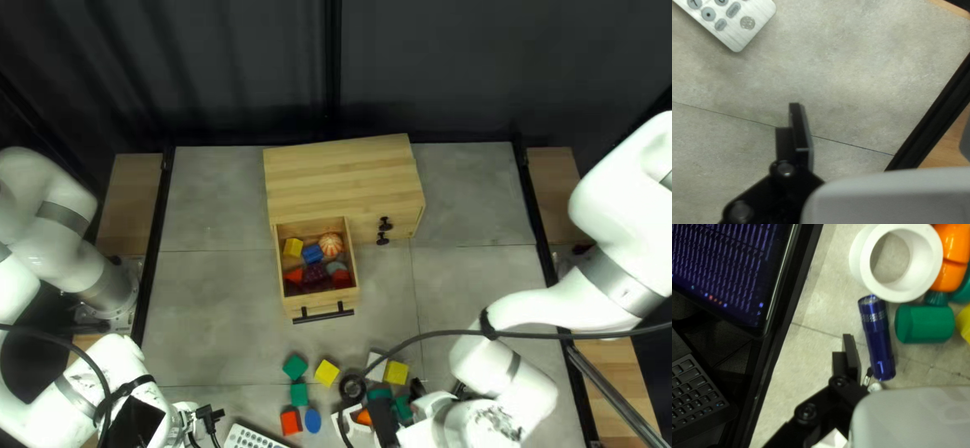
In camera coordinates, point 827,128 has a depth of three hundred ten millimetres.
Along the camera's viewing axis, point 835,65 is two hundred seventy-one millimetres out.
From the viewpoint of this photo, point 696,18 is one hundred ninety-seven millimetres away.
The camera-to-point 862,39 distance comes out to two hundred sixty-four millimetres.
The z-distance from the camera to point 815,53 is two hundred sixty millimetres.
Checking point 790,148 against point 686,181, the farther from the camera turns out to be point 686,181.
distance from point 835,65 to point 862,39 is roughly thirty-three millimetres
